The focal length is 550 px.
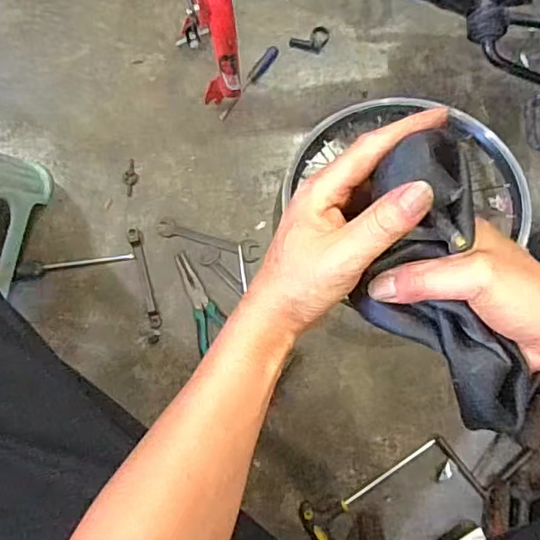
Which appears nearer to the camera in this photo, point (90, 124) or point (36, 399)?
point (36, 399)

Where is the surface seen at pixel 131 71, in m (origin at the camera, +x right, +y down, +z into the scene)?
(-0.202, -0.289, 0.802)

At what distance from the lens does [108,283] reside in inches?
30.61

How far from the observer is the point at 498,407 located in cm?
34.6

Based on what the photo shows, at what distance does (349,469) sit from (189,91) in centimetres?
58.0

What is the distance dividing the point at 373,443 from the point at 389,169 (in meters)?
0.530

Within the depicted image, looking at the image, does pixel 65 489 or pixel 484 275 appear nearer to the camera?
pixel 484 275

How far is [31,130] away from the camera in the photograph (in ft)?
2.608

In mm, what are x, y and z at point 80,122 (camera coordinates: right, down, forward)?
(-274, -214, 798)

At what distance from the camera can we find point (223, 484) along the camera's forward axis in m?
0.330

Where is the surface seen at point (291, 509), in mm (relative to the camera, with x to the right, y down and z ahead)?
(30, 325, 747)

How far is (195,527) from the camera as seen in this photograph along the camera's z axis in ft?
1.033

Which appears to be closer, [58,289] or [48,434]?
[48,434]

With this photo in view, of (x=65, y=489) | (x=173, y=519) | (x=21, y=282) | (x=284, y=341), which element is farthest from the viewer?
(x=21, y=282)

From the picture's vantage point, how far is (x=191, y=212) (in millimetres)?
787

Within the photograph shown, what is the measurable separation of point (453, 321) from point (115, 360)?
0.554 metres

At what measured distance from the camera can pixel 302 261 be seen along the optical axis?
332 millimetres

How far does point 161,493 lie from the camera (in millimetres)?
310

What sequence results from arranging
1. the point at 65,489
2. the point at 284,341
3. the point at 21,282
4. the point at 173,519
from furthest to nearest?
the point at 21,282 → the point at 65,489 → the point at 284,341 → the point at 173,519

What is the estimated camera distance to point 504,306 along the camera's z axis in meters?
0.316

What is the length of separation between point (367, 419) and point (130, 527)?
20.29 inches

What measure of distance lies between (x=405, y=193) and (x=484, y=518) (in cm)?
62.6

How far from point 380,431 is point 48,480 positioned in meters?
0.469
